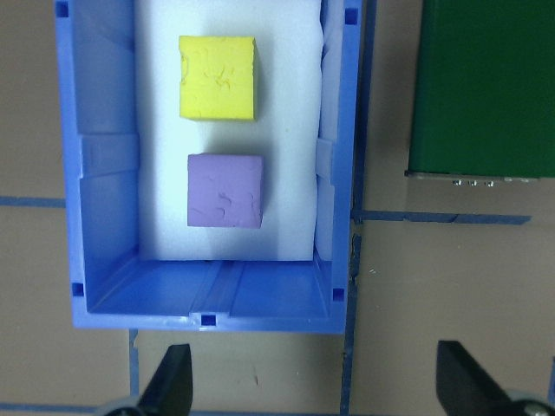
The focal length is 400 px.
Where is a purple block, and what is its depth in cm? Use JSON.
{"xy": [224, 198], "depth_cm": 32.9}
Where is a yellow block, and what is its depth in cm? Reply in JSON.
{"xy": [217, 90], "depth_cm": 31.6}
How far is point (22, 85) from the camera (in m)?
0.407
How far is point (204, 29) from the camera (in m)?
0.365
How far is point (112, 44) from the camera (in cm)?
33.0
